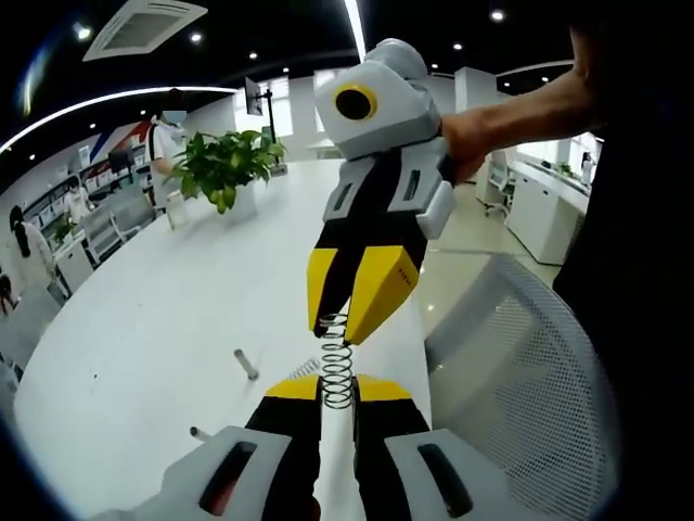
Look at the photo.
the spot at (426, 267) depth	175 centimetres
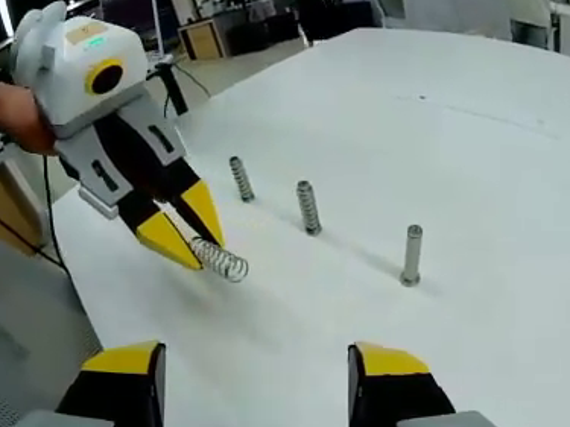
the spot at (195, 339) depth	25 centimetres
